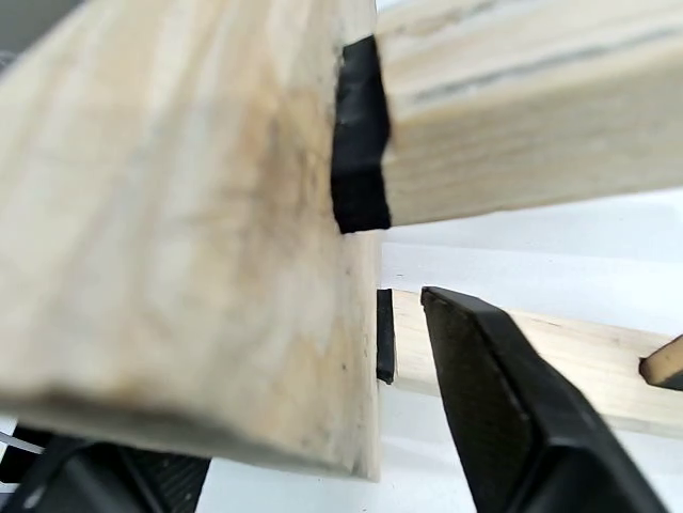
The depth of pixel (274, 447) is 4.4 cm.
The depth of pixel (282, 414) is 4.2 cm.
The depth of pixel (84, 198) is 3.6 cm.
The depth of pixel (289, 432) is 4.3 cm.
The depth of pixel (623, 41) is 3.7 cm.
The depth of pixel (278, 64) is 4.2 cm.
